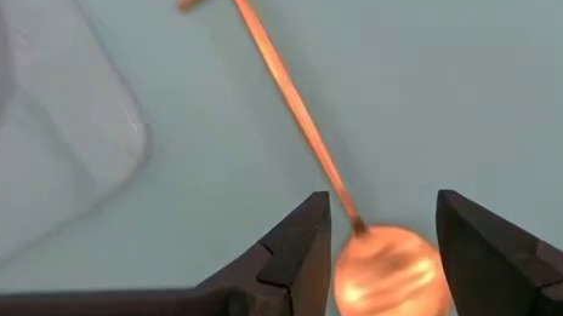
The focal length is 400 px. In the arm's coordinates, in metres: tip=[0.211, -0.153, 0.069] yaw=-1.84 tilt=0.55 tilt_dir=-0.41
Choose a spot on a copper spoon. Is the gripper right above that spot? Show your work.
Copper spoon: pixel (388, 286)
Going straight down, the gripper lands at: (349, 216)
Gap right in the picture ≈ 0.018 m
Gap up in the picture ≈ -0.030 m
Picture right, in the arm's axes = (cos(yaw), sin(yaw)) = (cos(-1.84), sin(-1.84)) = (-0.266, -0.964)
Picture up, in the arm's axes = (-sin(yaw), cos(yaw)) = (0.964, -0.266)
Move = gap right × picture right + gap up × picture up = 0.018 × (-0.266, -0.964) + (-0.030) × (0.964, -0.266) = (-0.034, -0.009) m
New position = tip + move = (0.211, -0.153) + (-0.034, -0.009) = (0.177, -0.162) m
Length of the move = √((-0.034)² + (-0.009)²) = 0.035 m
Lined up (within 0.02 m)? 0.035 ≥ 0.02, so no
